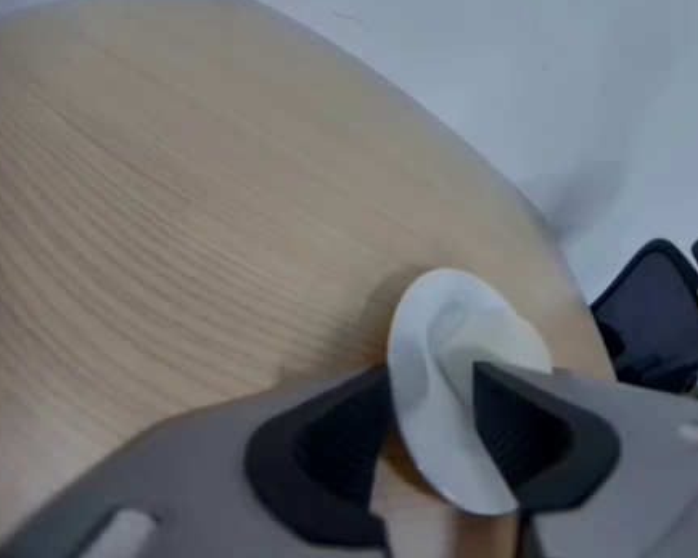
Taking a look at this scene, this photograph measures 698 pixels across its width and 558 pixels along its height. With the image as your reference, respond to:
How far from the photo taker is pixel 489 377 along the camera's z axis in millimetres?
82

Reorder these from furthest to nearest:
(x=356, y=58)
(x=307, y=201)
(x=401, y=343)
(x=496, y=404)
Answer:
(x=356, y=58) → (x=307, y=201) → (x=401, y=343) → (x=496, y=404)

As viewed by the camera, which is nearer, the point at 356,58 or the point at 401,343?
the point at 401,343

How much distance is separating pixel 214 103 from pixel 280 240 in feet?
0.413

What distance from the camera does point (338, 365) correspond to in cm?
12.9

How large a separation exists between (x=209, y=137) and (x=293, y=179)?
6.1 centimetres

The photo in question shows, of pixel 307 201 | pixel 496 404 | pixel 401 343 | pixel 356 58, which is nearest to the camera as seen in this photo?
pixel 496 404

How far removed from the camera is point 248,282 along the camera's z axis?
0.114m

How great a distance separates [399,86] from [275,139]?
0.383m

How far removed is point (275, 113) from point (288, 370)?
0.629 ft

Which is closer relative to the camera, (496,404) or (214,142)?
(496,404)

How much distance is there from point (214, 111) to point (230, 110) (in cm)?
1.3

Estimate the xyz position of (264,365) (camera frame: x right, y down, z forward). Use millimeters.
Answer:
(-37, 37, 105)

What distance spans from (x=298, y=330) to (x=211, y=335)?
0.037 m

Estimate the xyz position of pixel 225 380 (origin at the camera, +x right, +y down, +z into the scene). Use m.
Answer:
(-0.048, 0.039, 0.091)

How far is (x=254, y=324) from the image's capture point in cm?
10.7

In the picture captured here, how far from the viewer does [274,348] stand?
0.349 ft

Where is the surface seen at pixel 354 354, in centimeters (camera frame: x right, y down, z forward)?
(0.2, 4.0, 12.8)

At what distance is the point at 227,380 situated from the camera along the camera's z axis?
92 millimetres

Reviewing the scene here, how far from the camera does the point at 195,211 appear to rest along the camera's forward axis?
115 mm

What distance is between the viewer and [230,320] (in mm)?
103

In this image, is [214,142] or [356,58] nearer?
[214,142]

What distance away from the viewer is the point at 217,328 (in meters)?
0.099
